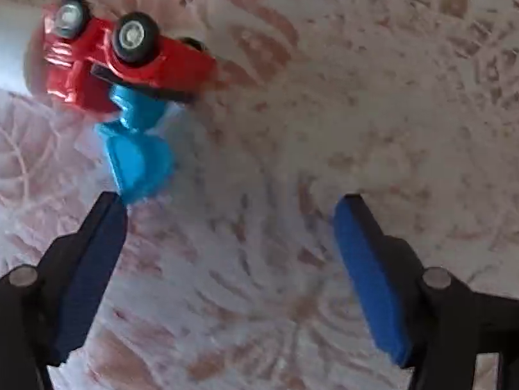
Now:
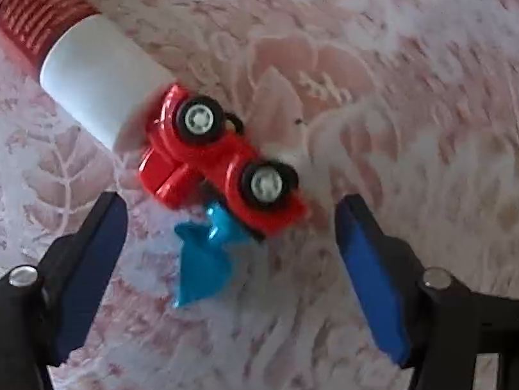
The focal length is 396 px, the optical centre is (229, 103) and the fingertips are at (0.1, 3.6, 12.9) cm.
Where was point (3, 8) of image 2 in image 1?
out of view
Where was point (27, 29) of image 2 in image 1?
out of view
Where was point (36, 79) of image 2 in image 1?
out of view
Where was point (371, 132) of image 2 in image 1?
out of view
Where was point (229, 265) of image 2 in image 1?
[164, 149]
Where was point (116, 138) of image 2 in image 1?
[25, 75]
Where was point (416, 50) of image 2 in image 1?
out of view
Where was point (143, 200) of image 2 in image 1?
[78, 133]
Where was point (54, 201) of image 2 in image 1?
[13, 174]
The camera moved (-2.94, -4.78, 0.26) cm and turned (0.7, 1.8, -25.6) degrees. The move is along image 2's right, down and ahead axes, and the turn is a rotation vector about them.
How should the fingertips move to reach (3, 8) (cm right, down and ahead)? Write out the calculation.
In image 1: out of view, so can't triangulate
Depth: about 12.3 cm
Right of the camera: about -8.1 cm
Down from the camera: about -3.4 cm
From the fingertips = (right, down, depth) - fingertips = (-8.1, -3.4, 12.3) - (0.1, 3.6, 12.9) = (-8.2, -7.0, -0.6) cm
Between the fingers? no
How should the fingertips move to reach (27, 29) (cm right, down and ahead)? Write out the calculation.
In image 1: out of view, so can't triangulate
Depth: about 12.0 cm
Right of the camera: about -6.8 cm
Down from the camera: about -2.5 cm
From the fingertips = (right, down, depth) - fingertips = (-6.8, -2.5, 12.0) - (0.1, 3.6, 12.9) = (-6.9, -6.1, -0.9) cm
Between the fingers? no
